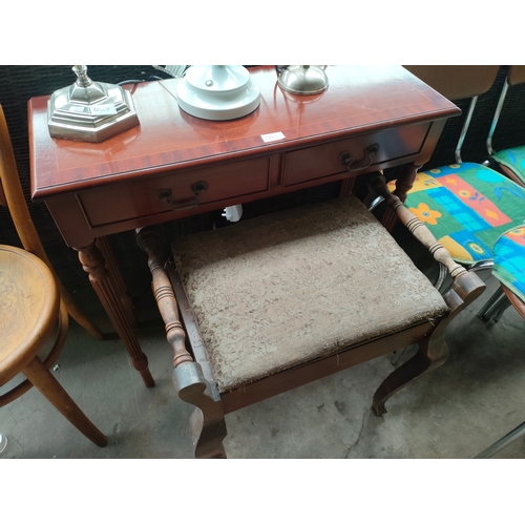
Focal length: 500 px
From the lens, the wooden table drawer at column 174, row 191 is about 1000 mm away.
Going straight from point column 473, row 413 to the mahogany console table at column 227, row 161 covers 1084 mm.
The mahogany console table at column 227, row 161 appears at a camera distance of 967 mm.
Comparing the turned table leg at column 114, row 307 and point column 473, row 413, the more distant object is point column 473, row 413.
